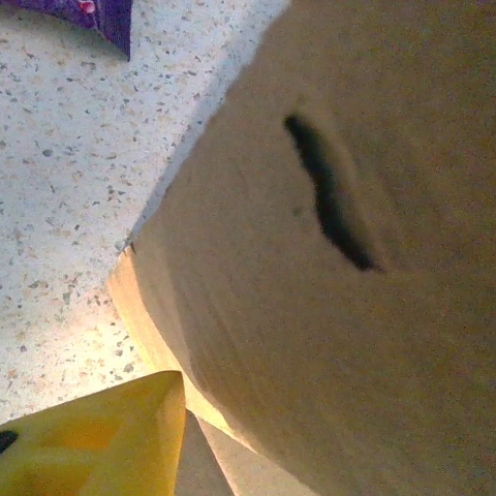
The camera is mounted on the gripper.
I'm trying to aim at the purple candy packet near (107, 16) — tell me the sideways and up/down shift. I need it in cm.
left by 6.1 cm, up by 8.3 cm
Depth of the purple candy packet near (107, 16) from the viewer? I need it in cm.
16.2 cm
